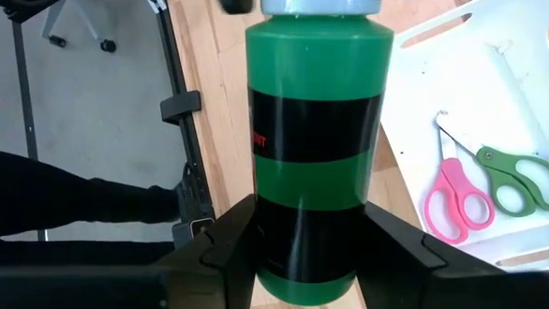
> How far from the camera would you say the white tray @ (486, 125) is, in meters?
0.284m
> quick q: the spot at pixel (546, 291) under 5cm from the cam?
yes
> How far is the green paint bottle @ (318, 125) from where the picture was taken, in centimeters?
6.5cm
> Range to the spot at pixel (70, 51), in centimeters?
169.8cm
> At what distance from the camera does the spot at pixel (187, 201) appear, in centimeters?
35.0cm
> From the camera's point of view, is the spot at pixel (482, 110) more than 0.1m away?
yes
